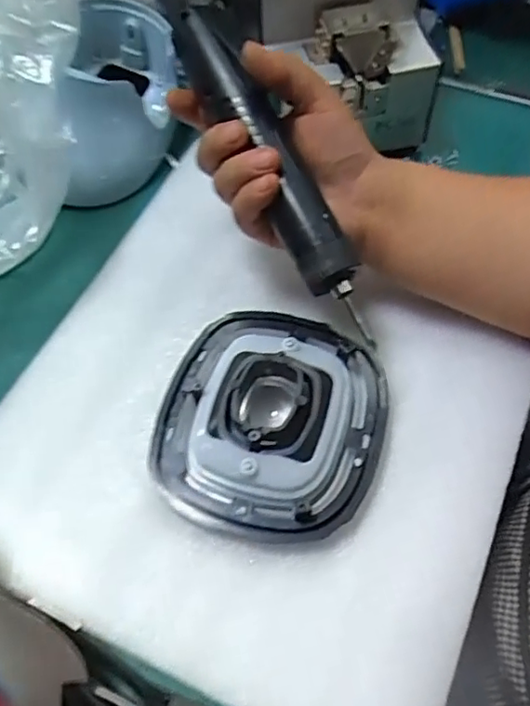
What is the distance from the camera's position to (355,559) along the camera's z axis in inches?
13.17

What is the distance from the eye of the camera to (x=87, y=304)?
419 millimetres

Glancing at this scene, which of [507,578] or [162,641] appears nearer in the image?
[162,641]

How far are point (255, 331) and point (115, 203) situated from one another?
20.0 cm

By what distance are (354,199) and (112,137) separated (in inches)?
8.64

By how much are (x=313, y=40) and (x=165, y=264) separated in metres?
0.203

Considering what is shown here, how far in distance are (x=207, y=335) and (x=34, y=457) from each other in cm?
13.1

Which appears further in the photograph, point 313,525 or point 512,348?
point 512,348

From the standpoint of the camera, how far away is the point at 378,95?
1.477 ft

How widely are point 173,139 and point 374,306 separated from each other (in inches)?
9.38

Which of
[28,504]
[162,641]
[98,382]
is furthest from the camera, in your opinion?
[98,382]

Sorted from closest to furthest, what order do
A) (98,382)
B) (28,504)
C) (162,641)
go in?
(162,641) < (28,504) < (98,382)

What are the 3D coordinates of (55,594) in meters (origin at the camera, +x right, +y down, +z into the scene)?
(-0.113, 0.131, 0.327)

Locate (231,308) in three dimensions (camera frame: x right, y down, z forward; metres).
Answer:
(-0.024, -0.031, 0.425)

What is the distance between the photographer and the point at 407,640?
12.16 inches

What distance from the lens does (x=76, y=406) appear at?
0.389 meters

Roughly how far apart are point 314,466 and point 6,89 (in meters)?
0.317

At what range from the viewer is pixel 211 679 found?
1.013ft

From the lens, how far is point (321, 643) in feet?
1.023

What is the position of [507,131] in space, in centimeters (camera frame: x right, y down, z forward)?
(20.3, -18.6, 50.4)

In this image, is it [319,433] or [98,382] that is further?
[98,382]

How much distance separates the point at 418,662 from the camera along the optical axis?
0.302m

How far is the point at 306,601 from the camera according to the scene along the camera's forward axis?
1.062ft
